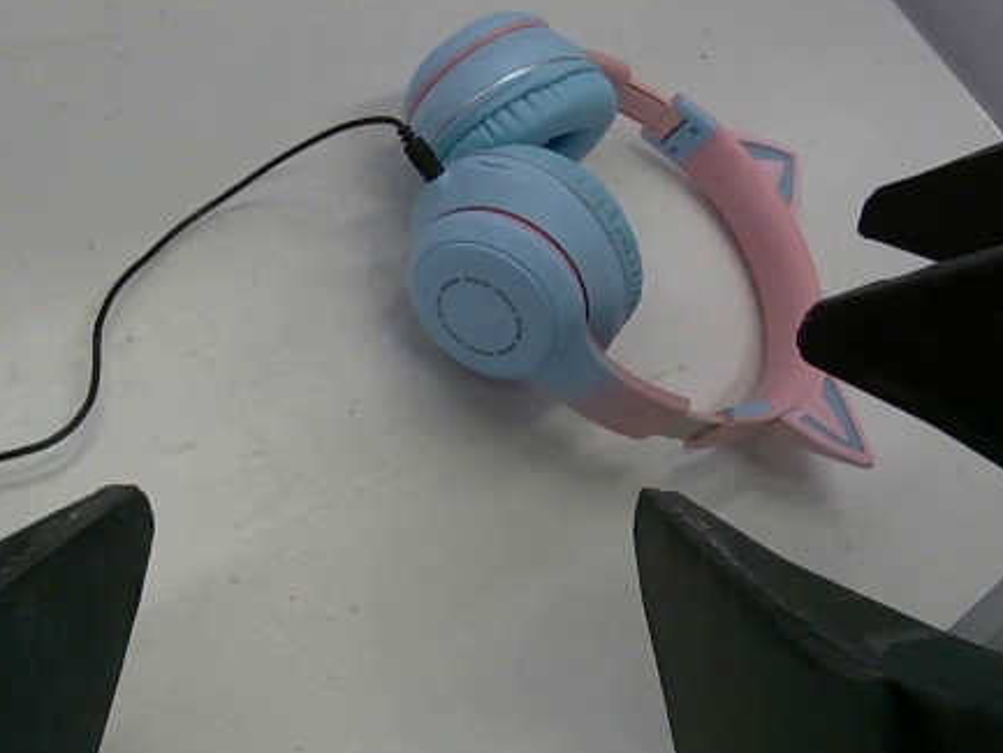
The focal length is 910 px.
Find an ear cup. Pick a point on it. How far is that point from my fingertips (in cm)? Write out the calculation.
Where the fingertips would meet: pixel (387, 509), depth: about 14.9 cm
Ear cup: pixel (501, 84), depth: about 32.9 cm
Ahead = object depth - fingertip depth = 32.9 - 14.9 = 18.0 cm
Right of the fingertips: about 3.5 cm
Down from the fingertips: about -13.4 cm
Distance = sqrt(ahead^2 + right^2 + down^2) = sqrt(18.0^2 + 3.5^2 + (-13.4)^2) = 22.7 cm
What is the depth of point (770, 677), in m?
0.091
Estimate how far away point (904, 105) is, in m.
0.544
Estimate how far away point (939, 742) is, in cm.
6.2
